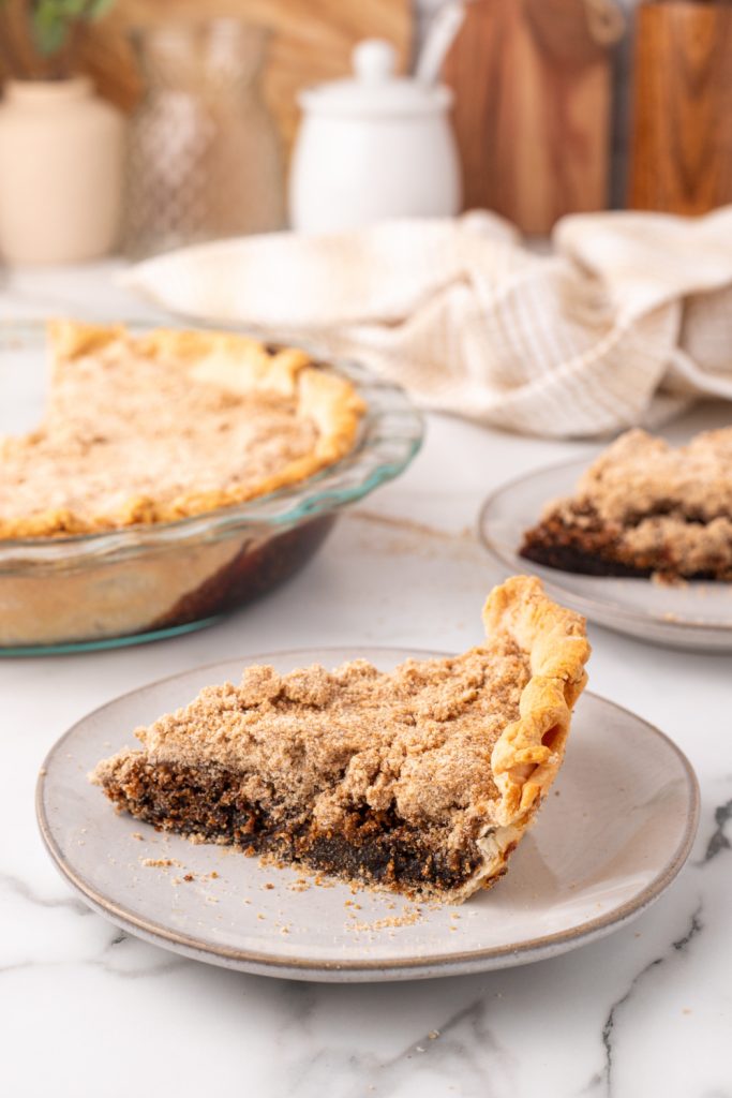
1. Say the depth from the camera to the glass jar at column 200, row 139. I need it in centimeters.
153.5
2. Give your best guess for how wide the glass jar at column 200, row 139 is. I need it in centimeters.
10.2
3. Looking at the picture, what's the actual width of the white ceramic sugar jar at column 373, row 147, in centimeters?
12.0
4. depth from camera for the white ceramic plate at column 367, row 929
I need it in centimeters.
67.5
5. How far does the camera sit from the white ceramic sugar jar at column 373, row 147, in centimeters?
141.8
